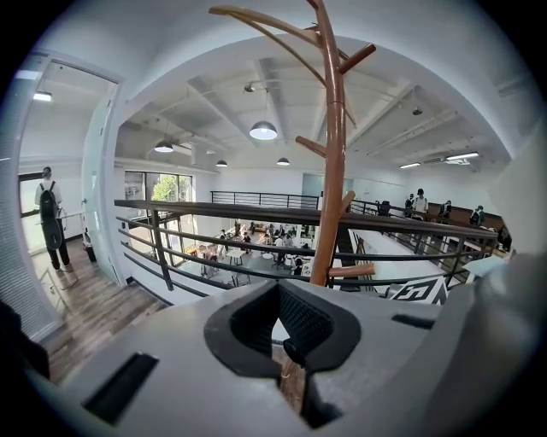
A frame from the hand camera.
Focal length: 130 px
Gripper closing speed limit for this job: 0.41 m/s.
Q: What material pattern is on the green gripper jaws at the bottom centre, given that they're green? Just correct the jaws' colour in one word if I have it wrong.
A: Black
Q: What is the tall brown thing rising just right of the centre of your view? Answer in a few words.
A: A wooden post with branch-like pegs
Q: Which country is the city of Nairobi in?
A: Nairobi is in Kenya.
Q: Which is further off, point 246,280 or the point at pixel 330,171?
A: Point 246,280 is farther.
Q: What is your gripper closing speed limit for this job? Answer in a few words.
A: 0.41 m/s
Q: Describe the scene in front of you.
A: You are on an upper level of a bright, white-walled building, looking past a dark railing to a busy area below with people and tables. A wooden post with branch-like pegs stands just ahead, and lamps hang from the ceiling. On the left, someone with a backpack stands beyond an open doorway.
